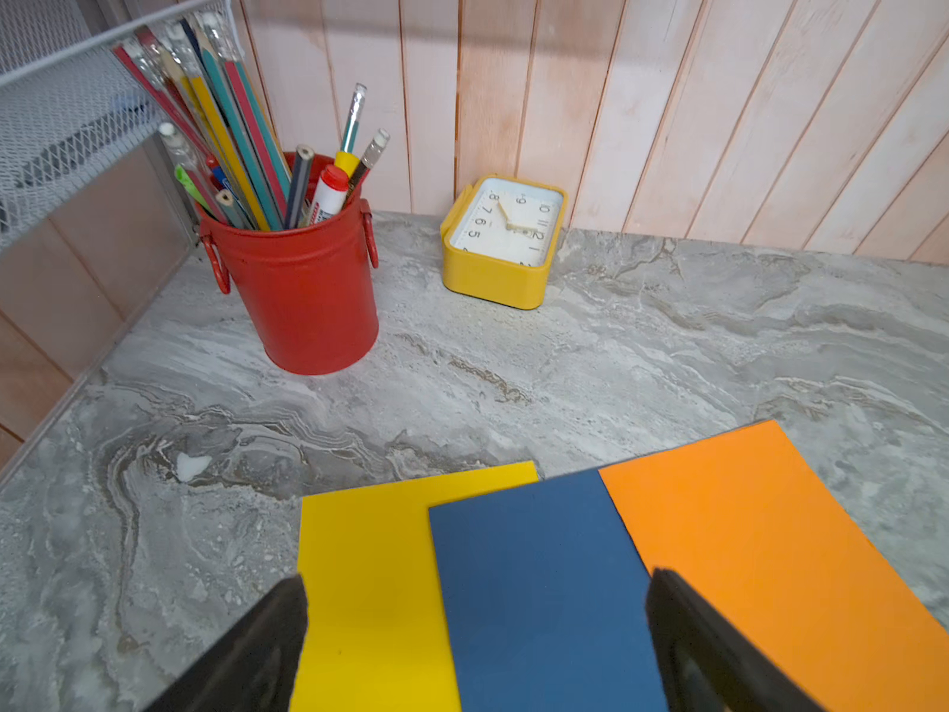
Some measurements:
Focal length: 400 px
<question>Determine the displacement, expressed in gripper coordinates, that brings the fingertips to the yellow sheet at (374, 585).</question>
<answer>left: 2.2 in, down: 4.3 in and forward: 3.2 in</answer>
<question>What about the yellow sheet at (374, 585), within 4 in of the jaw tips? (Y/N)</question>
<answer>N</answer>
